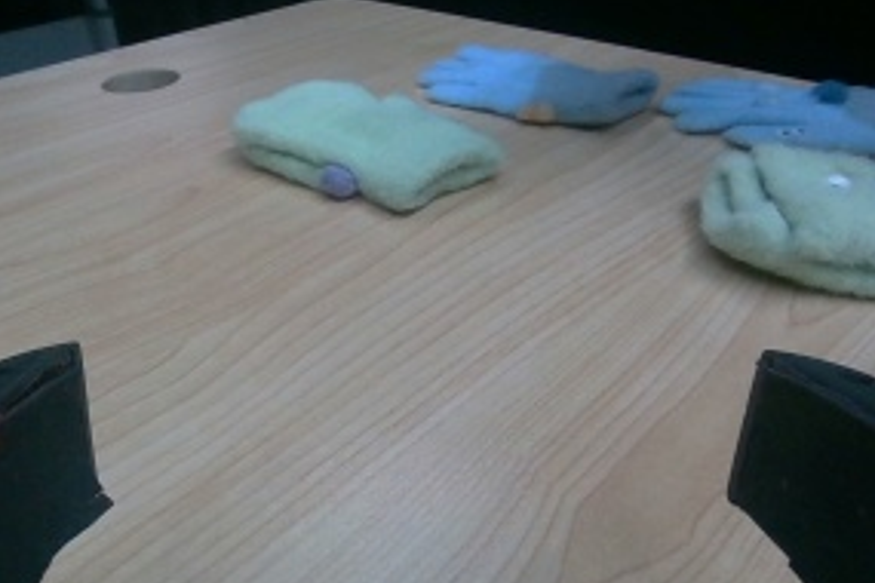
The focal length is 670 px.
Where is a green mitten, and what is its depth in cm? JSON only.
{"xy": [366, 142], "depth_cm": 28.3}
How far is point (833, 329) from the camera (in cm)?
20.1
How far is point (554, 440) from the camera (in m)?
0.172
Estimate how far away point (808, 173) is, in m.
0.226
